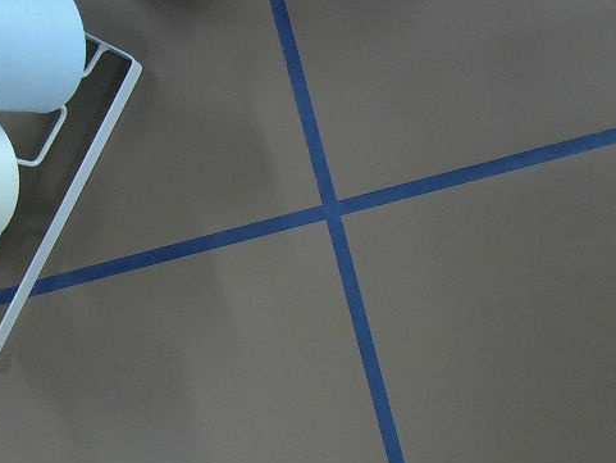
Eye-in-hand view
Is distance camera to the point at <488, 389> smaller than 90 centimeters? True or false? True
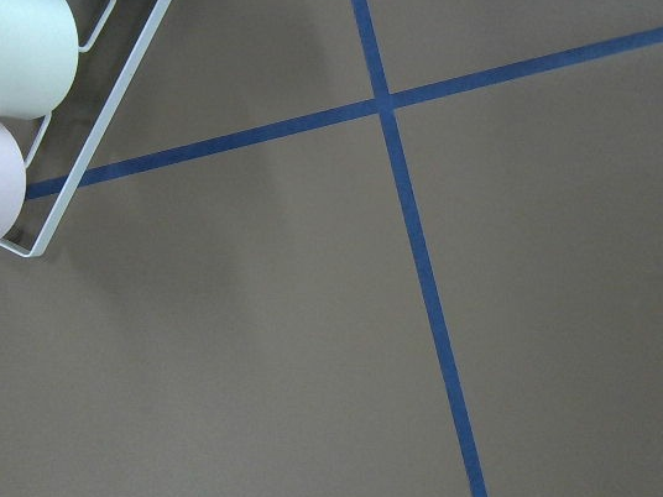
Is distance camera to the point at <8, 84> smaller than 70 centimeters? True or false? True
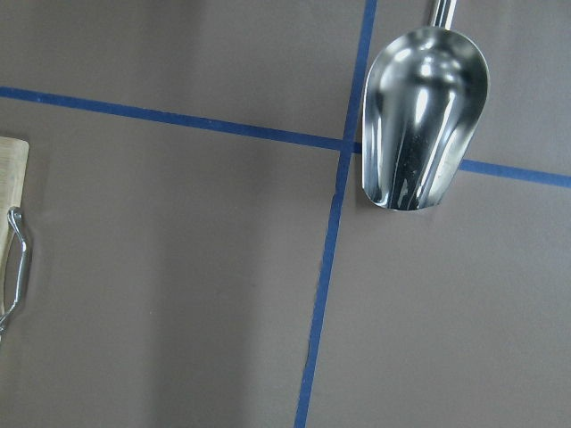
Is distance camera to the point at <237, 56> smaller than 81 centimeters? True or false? True
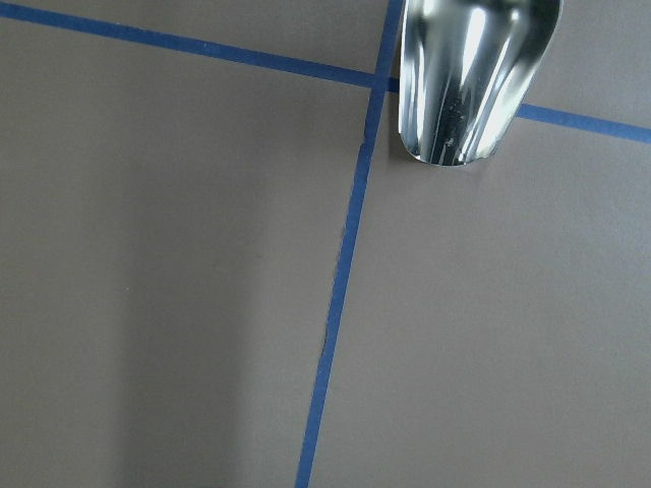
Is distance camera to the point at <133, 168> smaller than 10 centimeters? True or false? False
